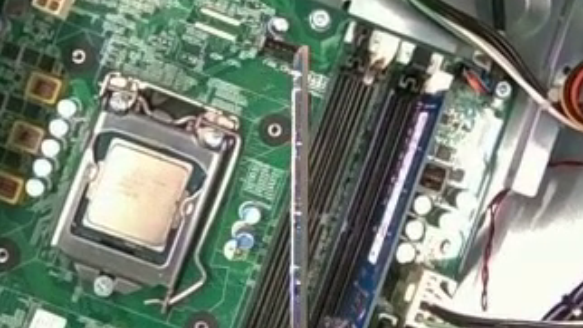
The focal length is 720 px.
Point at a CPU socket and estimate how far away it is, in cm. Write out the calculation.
Pixel: (162, 151)
Edge pixels: (114, 287), (178, 96)
Apparent size = √((178 - 114)² + (287 - 96)²) = 201 px
Actual size ≈ 7.1 cm
Distance from the camera = focal length × actual size / apparent size = 720 × 7.1 / 201 = 25.4 cm
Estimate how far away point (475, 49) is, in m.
0.270
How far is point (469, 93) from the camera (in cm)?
26.7
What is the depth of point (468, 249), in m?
0.273
